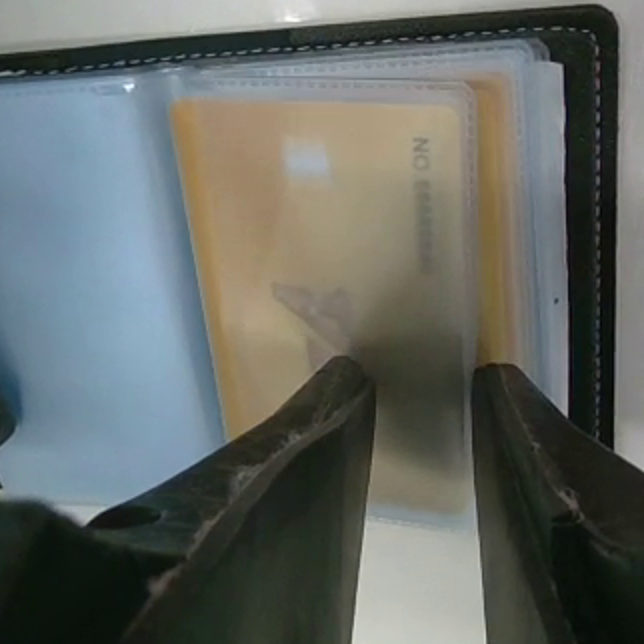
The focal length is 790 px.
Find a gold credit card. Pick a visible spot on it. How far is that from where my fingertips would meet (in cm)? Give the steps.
Where the fingertips would meet: at (419, 380), depth ≈ 14.9 cm
Gold credit card: at (329, 207), depth ≈ 14.5 cm
Ahead = object depth - fingertip depth = 14.5 - 14.9 = -0.4 cm
Right of the fingertips ≈ -1.7 cm
Down from the fingertips ≈ -3.2 cm
Distance = √(ahead² + right² + down²) = √((-0.4)² + (-1.7)² + (-3.2)²) = 3.6 cm
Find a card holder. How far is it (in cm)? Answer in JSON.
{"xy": [579, 37], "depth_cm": 13.7}
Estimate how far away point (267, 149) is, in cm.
14.2
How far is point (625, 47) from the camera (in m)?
0.14
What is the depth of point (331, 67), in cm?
14.3
